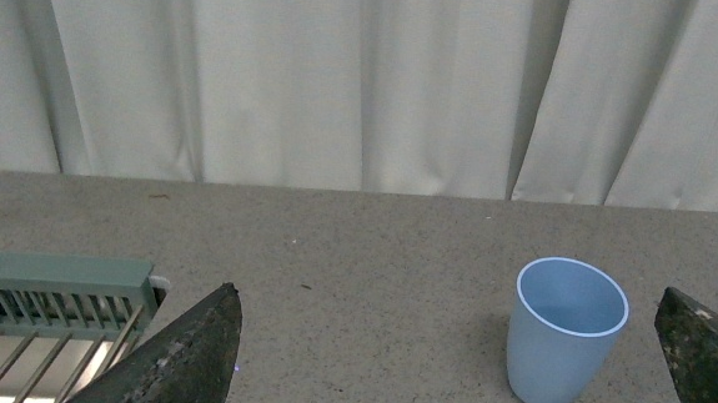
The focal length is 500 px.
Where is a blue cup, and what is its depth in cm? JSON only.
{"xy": [563, 332], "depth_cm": 32.7}
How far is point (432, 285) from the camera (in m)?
0.511
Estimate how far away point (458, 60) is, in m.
0.555
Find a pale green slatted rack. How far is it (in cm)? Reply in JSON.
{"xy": [70, 295], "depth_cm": 47.4}
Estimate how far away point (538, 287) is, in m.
0.392
